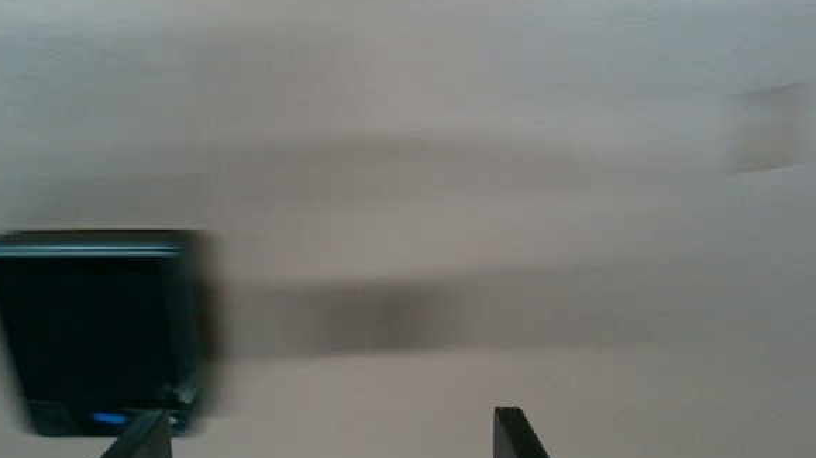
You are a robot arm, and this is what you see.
1. Would you say the small black flip phone at [96, 326] is less than 5.7 centimeters from the gripper's fingertips?
no
